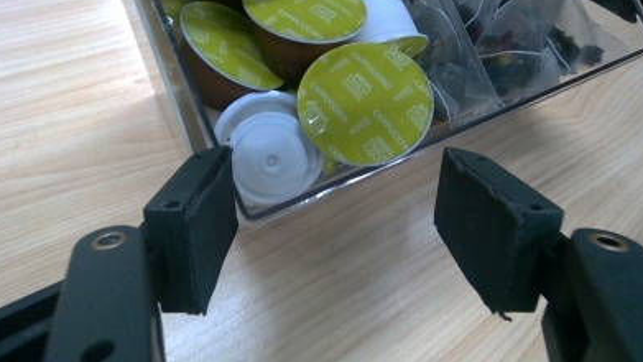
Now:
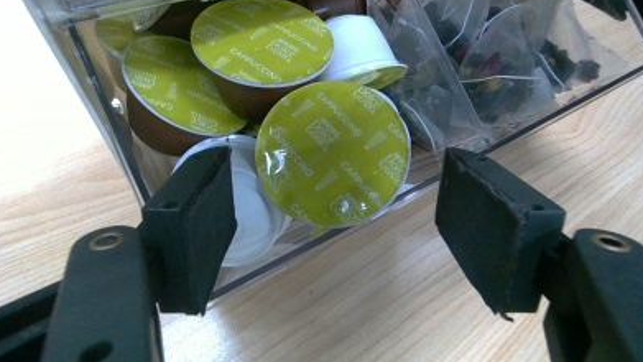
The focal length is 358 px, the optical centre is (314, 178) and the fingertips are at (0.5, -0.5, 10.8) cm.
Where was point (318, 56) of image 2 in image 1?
[353, 20]
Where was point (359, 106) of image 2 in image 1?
[389, 64]
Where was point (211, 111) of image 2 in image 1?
[255, 68]
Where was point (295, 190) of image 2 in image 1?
[332, 132]
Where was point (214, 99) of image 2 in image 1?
[257, 59]
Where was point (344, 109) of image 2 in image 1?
[376, 66]
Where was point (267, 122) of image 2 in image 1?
[307, 76]
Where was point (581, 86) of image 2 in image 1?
[585, 69]
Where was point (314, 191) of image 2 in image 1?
[349, 134]
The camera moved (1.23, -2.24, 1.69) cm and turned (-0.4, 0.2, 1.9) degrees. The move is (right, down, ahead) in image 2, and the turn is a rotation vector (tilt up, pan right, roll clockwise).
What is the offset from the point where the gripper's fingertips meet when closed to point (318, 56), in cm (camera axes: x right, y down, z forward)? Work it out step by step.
In image 1: (353, 20)
Lens distortion: small
With the camera's turn undone = (353, 20) rotated by (0.4, -0.2, -1.9) degrees = (347, 16)
Shift in y = 16 - 56 = -40 px
Pixels from centre = 16 - 178 = -162 px
Depth = (focal length * move down - pixels from centre * move ahead) / shift = (358 * (-2.24) - (-162) * 1.69) / (-40) = (-801.92 - (-273.78)) / (-40) = -528.14 / (-40) = 13.2 cm
Right of the camera = (x - centre x) * depth / focal length = (318 - 314) * 13.2 / 358 = 0.1 cm
Down from the camera = (y - centre y) * depth / focal length = (56 - 178) * 13.2 / 358 = -4.5 cm
Offset = (right, down, depth) - fingertips = (0.1, -4.5, 13.2) - (0.5, -0.5, 10.8) = (-0.4, -4.0, 2.4) cm
If I closed now, would that point be between the fingertips? no
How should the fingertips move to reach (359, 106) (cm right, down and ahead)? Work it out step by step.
In image 1: (389, 64)
Lens distortion: small
With the camera's turn undone = (389, 64) rotated by (0.4, -0.2, -1.9) degrees = (384, 59)
Shift in y = 59 - 106 = -47 px
Pixels from centre = 59 - 178 = -119 px
Depth = (focal length * move down - pixels from centre * move ahead) / shift = (358 * (-2.24) - (-119) * 1.69) / (-47) = (-801.92 - (-201.11)) / (-47) = -600.81 / (-47) = 12.8 cm
Right of the camera = (x - centre x) * depth / focal length = (359 - 314) * 12.8 / 358 = 1.6 cm
Down from the camera = (y - centre y) * depth / focal length = (106 - 178) * 12.8 / 358 = -2.6 cm
Offset = (right, down, depth) - fingertips = (1.6, -2.6, 12.8) - (0.5, -0.5, 10.8) = (1.1, -2.1, 2.0) cm
If I closed now, would that point be between the fingertips? no
